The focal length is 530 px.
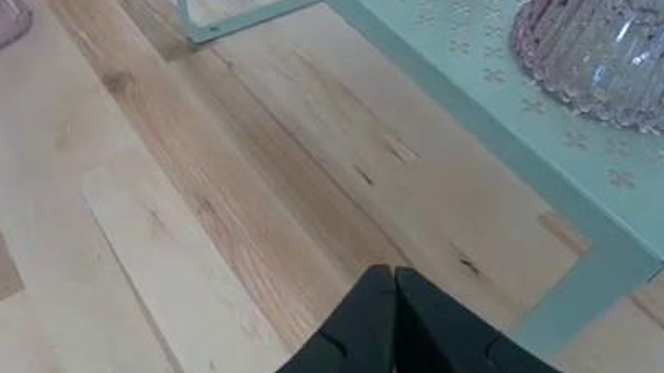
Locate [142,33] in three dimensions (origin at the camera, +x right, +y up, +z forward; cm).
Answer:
(-13.4, 10.8, 38.4)

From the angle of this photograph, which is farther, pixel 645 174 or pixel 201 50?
pixel 201 50

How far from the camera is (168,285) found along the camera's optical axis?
10.36 inches

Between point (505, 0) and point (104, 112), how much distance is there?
25.1 cm

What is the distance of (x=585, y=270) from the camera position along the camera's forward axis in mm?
146

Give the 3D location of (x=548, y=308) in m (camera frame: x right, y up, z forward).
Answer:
(0.070, -0.039, 0.171)

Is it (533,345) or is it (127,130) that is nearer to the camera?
(533,345)

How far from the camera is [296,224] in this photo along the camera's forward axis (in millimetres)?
288

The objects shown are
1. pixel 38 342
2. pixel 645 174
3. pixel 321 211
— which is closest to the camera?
pixel 645 174

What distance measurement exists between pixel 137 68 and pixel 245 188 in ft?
0.423

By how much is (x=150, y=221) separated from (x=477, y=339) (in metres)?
0.244

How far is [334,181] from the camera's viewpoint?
0.307 metres

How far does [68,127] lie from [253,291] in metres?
0.162

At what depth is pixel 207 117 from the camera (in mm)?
335

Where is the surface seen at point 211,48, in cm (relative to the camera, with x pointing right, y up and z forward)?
(-8.4, 9.6, 37.6)

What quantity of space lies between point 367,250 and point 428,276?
0.112ft

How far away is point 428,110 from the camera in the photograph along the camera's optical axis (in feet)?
1.134

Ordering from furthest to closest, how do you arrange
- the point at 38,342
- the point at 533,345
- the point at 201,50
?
1. the point at 201,50
2. the point at 38,342
3. the point at 533,345

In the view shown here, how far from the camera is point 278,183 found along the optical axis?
0.305m

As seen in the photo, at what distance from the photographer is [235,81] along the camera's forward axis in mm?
357

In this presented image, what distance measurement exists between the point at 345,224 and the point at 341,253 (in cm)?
1.9

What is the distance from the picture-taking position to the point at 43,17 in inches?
15.41

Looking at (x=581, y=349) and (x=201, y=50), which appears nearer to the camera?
(x=581, y=349)
